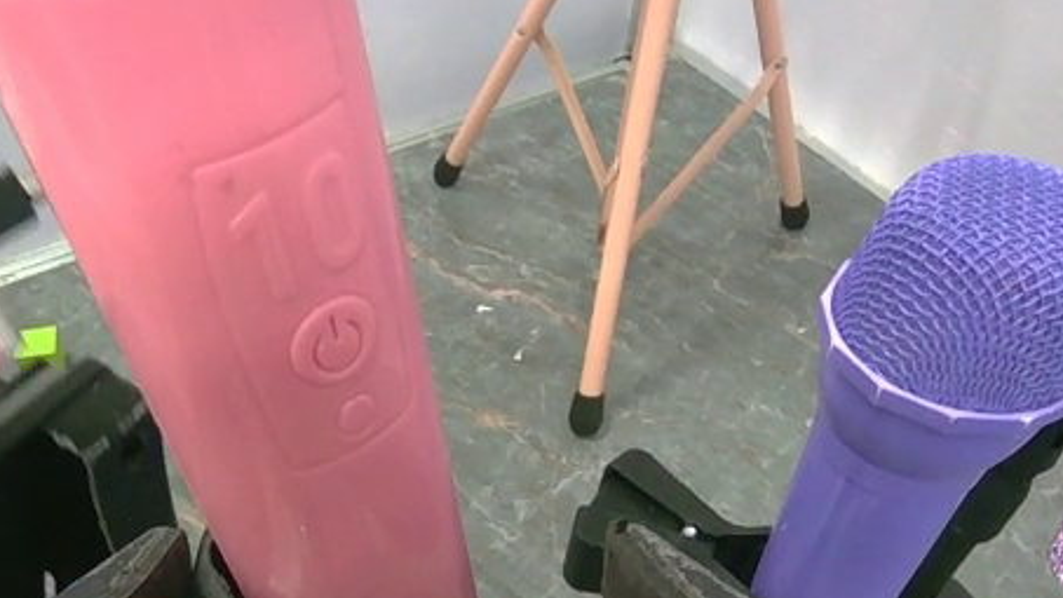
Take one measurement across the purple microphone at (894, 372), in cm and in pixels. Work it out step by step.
Real span ≈ 4.2 cm
Edges: (821, 319), (1008, 454)
Span in pixels = √((1008 − 821)² + (454 − 319)²) = 231 px
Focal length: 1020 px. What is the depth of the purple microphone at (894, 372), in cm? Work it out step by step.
Distance from the camera = focal length × real span ÷ span in pixels = 1020 × 4.2 ÷ 231 = 18.5 cm
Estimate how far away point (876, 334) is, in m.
0.190
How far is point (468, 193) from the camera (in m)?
0.745
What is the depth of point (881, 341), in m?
0.189
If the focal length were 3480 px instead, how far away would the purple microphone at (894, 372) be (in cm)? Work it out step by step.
Distance from the camera = focal length × real span ÷ span in pixels = 3480 × 4.2 ÷ 231 = 63.3 cm
